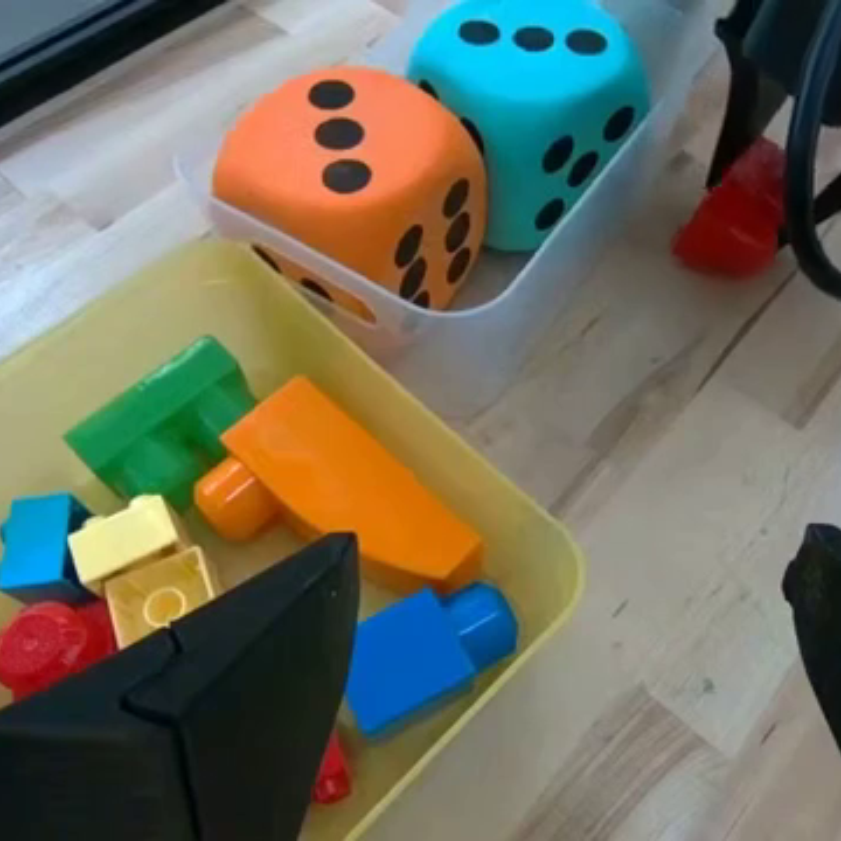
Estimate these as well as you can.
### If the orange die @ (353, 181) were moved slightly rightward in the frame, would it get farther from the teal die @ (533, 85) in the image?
no

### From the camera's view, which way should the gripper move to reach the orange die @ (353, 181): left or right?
left

